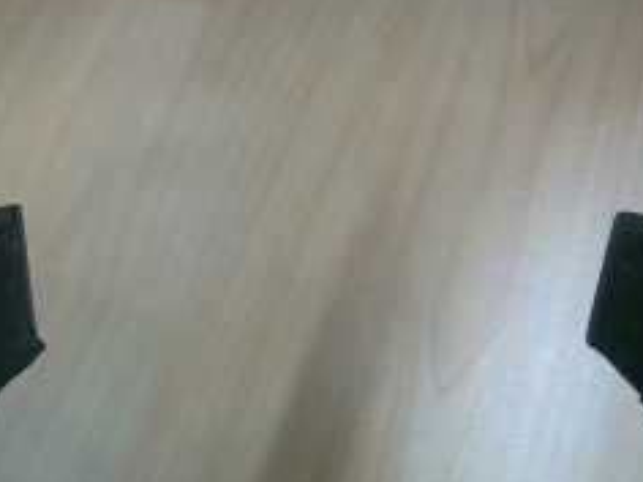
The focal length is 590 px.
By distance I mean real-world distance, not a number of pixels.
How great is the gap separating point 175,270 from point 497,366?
0.11 metres

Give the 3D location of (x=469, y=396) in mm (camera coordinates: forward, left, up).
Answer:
(188, -44, -47)

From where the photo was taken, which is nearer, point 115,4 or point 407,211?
point 407,211

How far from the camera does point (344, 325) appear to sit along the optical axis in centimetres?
19.3

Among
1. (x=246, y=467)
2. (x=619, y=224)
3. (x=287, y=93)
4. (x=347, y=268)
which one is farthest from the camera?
(x=287, y=93)

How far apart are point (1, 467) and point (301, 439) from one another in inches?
3.59

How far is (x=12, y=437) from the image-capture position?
0.17 meters

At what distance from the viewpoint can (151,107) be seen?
21.8 cm

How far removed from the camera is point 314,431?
182mm

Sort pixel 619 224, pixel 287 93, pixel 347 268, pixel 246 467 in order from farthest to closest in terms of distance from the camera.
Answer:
pixel 287 93 → pixel 347 268 → pixel 246 467 → pixel 619 224

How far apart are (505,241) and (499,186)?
0.02 metres

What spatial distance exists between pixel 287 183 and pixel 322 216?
0.02 meters

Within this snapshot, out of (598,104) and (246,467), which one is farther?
(598,104)

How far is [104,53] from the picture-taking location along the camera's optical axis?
22.6cm

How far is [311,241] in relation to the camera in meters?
0.20

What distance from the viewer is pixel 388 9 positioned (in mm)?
239

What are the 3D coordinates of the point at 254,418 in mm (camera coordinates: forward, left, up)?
(182, 21, -54)

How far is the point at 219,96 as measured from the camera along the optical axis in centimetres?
22.1

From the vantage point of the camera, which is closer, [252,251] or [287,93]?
[252,251]

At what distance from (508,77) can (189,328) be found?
150 mm

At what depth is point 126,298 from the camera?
7.57 inches

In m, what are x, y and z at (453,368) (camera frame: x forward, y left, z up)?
(0.190, -0.040, -0.039)

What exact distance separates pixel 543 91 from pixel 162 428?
0.18 meters
